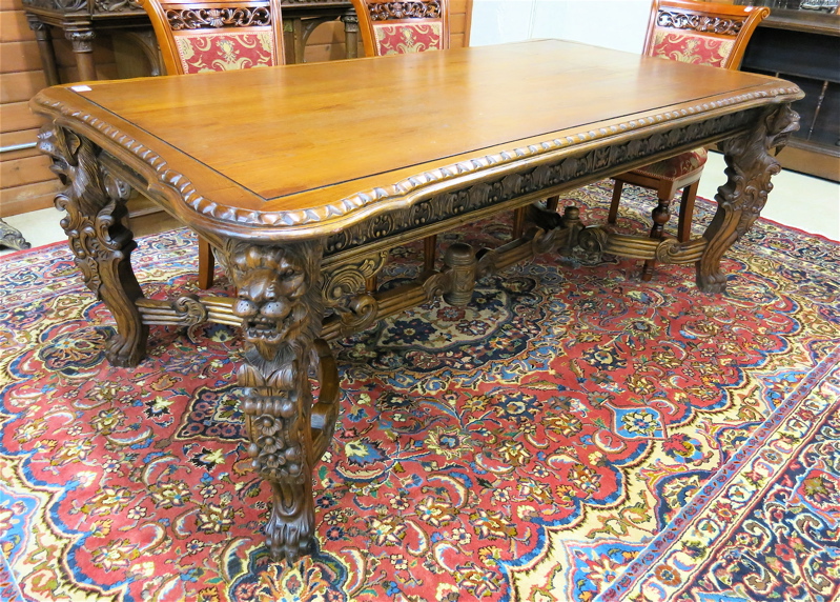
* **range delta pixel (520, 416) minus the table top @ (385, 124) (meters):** 0.42
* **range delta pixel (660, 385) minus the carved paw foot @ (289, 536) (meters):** 0.75
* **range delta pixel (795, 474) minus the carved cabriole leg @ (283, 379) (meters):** 0.57
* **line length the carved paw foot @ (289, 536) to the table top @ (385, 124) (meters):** 1.13
